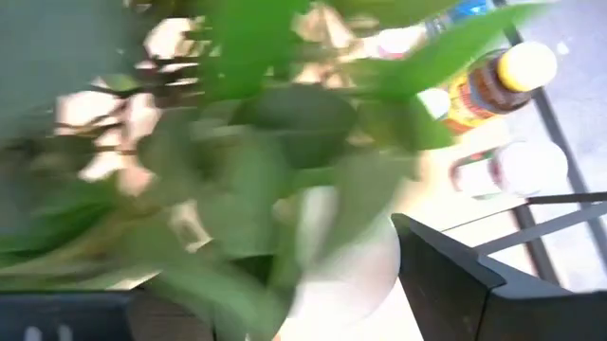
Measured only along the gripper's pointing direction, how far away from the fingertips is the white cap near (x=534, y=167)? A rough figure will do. 20 cm forward.
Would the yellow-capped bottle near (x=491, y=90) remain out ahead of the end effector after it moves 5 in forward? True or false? True
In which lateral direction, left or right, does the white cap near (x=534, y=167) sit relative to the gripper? I'd say right.
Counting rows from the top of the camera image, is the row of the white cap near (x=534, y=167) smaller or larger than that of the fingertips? The row number is smaller for the white cap near (x=534, y=167).
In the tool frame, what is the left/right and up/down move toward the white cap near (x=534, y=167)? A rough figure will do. Move 23 cm right and 5 cm down.
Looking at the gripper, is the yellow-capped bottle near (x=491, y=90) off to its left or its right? Right!
